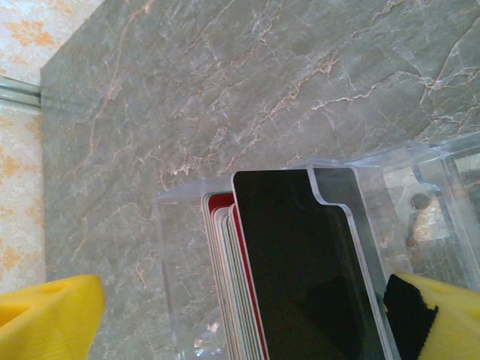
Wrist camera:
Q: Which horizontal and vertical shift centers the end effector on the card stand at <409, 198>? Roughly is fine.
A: Move 3 inches to the right and 0 inches up to align with the card stand at <409, 198>.
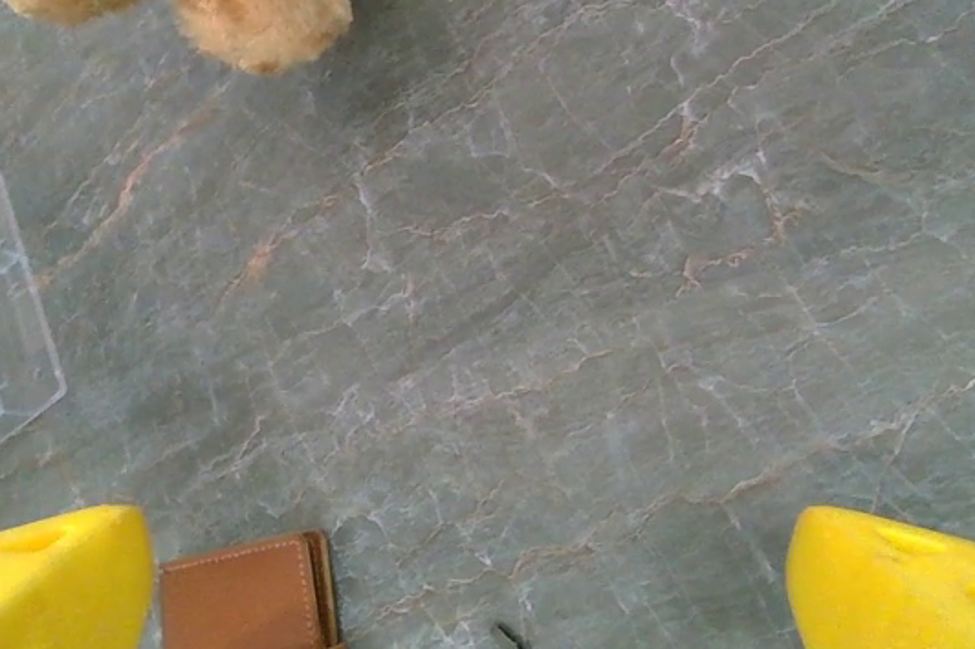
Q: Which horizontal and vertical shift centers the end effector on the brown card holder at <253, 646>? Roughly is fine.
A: Move 3 inches to the left and 6 inches down to align with the brown card holder.
